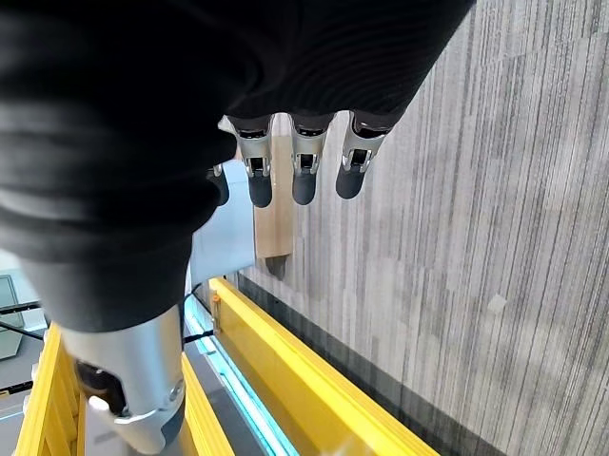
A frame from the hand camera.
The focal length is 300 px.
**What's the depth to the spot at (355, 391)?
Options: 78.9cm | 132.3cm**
78.9cm

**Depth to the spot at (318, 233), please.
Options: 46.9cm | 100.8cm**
100.8cm

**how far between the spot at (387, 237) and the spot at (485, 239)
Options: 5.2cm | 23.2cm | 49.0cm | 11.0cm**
23.2cm

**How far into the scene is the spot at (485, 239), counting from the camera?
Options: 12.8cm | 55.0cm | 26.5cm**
55.0cm

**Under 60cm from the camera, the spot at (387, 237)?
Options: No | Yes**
No

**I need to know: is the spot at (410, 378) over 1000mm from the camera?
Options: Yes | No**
No

